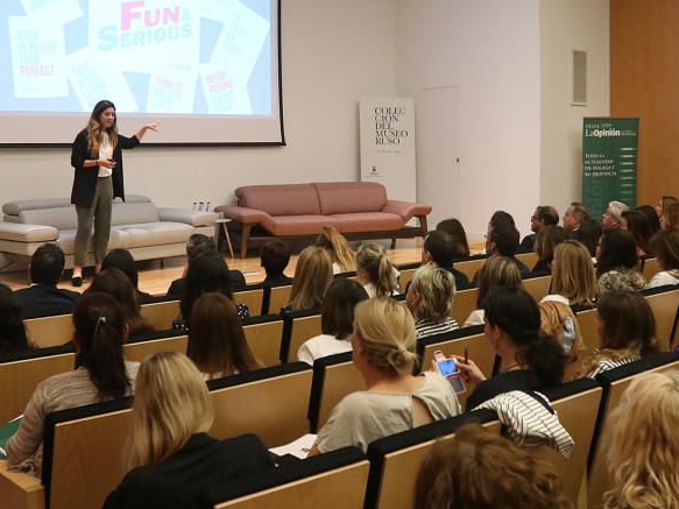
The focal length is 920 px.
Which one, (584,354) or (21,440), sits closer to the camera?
(21,440)

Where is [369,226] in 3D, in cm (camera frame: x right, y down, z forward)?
(37, -34, 1128)

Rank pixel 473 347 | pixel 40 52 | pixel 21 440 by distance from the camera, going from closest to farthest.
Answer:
1. pixel 21 440
2. pixel 473 347
3. pixel 40 52

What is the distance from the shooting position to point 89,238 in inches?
336

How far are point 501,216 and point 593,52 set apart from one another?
6.57 m

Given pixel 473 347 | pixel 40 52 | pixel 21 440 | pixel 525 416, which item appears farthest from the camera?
pixel 40 52

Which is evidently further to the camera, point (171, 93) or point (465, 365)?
point (171, 93)

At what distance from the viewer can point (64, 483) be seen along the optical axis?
265cm

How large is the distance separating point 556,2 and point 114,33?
5.28 meters

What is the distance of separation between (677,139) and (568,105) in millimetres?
1407

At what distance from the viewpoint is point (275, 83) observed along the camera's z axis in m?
11.8

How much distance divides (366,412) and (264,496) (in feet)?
2.07

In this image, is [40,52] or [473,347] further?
[40,52]

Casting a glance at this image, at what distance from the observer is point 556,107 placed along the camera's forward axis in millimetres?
11285

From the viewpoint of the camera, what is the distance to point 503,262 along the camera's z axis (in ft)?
12.9

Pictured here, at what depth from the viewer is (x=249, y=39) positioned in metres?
11.5

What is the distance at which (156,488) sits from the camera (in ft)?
6.69

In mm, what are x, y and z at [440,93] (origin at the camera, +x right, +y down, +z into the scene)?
(1380, -2189, 12451)

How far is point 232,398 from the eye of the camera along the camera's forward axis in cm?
281

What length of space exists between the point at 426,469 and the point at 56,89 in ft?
30.7

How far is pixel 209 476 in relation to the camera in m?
2.10

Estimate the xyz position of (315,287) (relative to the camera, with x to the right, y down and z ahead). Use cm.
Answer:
(-12, 15, 438)

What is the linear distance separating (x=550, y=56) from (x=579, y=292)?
296 inches
